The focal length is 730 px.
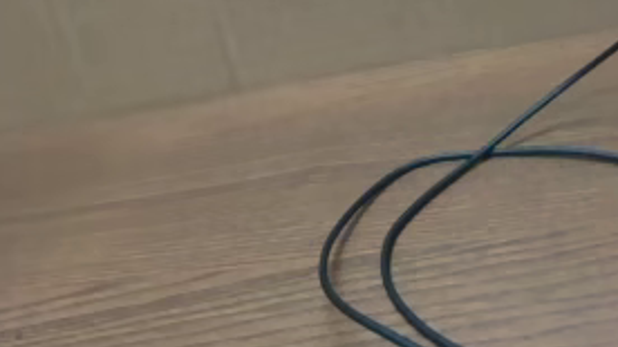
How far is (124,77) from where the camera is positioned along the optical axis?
66.9cm

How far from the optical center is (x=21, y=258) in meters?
0.500

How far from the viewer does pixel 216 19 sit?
2.069 feet

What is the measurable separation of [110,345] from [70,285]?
0.076 m

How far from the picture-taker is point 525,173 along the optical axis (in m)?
0.446

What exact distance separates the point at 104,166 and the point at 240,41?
0.161 meters

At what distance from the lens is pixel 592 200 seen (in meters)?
0.408

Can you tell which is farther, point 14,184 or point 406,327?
point 14,184

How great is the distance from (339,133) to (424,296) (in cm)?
19.5

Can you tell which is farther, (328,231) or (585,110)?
(585,110)

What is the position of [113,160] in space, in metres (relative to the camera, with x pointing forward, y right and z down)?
(0.597, -0.161, -0.012)

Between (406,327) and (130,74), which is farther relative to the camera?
(130,74)

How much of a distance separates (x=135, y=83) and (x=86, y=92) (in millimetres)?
51

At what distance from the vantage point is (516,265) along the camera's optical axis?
37.9cm

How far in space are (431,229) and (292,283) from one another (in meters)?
0.085

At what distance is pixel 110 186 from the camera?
0.559 m

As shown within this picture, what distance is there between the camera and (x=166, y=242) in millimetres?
474

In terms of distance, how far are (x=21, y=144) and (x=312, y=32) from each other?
0.953ft

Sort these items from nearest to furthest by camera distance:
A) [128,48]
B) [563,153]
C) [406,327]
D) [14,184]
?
[406,327], [563,153], [14,184], [128,48]

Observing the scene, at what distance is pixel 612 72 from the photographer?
0.527m

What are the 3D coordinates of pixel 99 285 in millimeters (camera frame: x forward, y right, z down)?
(452, -128, 68)

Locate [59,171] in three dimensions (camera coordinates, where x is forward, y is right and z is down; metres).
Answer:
(0.605, -0.208, -0.003)

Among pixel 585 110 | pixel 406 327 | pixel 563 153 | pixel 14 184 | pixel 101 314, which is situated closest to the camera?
pixel 406 327
